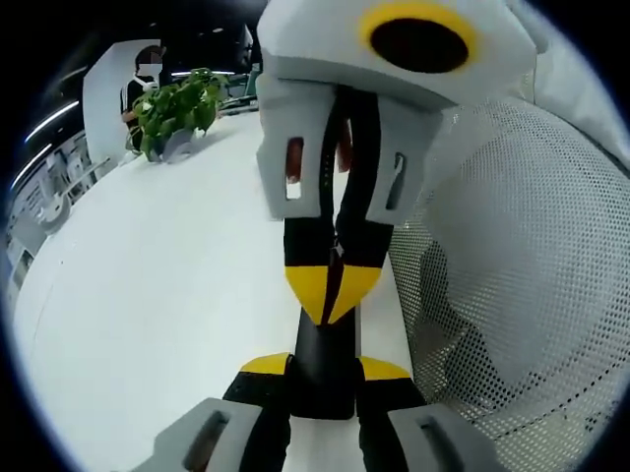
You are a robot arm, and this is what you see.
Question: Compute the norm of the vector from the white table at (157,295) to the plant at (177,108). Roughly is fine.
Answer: 600 millimetres

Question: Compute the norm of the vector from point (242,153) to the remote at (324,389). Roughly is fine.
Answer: 487 millimetres

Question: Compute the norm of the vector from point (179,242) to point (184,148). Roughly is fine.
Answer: 418 millimetres

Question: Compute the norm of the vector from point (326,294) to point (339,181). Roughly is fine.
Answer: 240 millimetres

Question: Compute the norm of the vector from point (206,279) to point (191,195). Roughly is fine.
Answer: 197 millimetres

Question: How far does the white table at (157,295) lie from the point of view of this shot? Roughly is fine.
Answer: 147 millimetres

